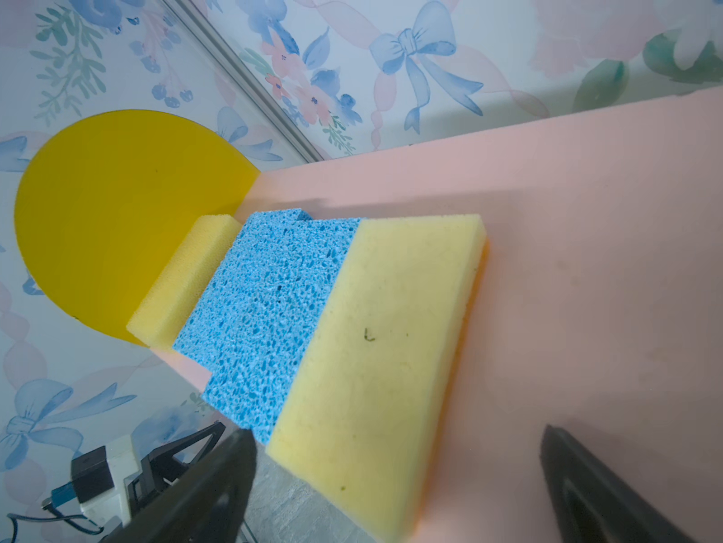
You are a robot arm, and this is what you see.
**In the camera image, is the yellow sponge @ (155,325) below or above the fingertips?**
above

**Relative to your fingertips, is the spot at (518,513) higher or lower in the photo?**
lower

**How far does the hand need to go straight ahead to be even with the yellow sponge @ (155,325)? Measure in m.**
0.133

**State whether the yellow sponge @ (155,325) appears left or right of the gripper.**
left

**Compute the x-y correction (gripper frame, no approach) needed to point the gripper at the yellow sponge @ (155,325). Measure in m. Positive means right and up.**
-0.185, -0.053

